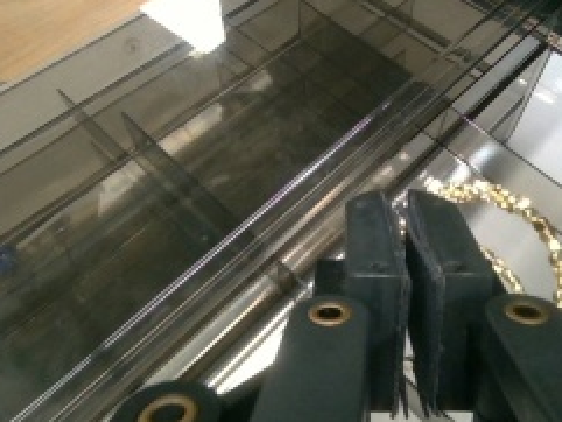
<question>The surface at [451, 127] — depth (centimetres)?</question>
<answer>16.6 cm, roughly.</answer>
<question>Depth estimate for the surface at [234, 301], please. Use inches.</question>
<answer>Looks like 4.8 in.</answer>
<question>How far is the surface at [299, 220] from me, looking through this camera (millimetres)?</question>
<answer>That's 121 mm.</answer>
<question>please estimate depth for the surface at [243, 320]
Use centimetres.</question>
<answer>That's 13.4 cm.</answer>
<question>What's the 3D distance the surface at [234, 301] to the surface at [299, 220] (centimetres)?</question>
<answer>2.5 cm or so.</answer>
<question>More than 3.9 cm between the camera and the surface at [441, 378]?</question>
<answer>Yes.</answer>
